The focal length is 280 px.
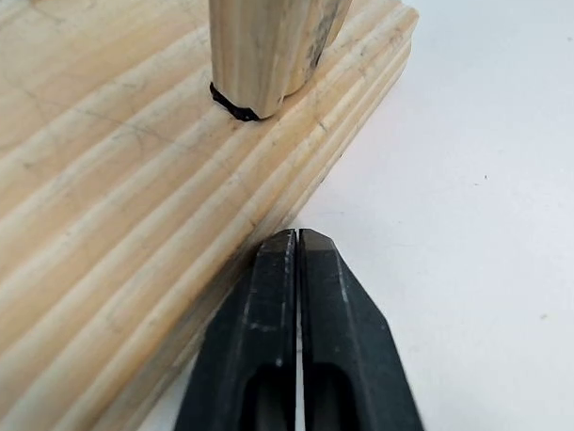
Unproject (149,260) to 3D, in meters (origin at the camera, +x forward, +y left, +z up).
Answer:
(0.074, 0.036, -0.012)

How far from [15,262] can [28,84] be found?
0.058 m

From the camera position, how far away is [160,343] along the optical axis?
71 mm

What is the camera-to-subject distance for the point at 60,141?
83 millimetres

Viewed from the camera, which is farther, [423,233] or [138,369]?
[423,233]

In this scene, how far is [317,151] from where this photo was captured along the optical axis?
10.4 centimetres

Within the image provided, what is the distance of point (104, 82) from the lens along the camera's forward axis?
94 mm

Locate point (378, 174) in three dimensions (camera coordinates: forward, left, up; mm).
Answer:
(118, -38, 17)

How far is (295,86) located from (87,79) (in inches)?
2.59

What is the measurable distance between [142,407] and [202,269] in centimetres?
4.2

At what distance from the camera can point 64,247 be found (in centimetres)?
7.2

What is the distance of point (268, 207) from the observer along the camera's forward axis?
0.300 ft

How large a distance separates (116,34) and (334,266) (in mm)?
108

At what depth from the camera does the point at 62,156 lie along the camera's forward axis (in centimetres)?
8.1

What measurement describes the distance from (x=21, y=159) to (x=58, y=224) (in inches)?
0.93

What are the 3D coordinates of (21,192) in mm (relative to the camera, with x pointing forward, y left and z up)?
(76, 70, 6)

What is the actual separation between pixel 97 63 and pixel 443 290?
0.140 m

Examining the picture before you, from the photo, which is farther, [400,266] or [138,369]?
[400,266]

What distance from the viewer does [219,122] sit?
0.302 feet

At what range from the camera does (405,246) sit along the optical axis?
0.106m

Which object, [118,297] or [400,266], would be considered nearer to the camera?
[118,297]
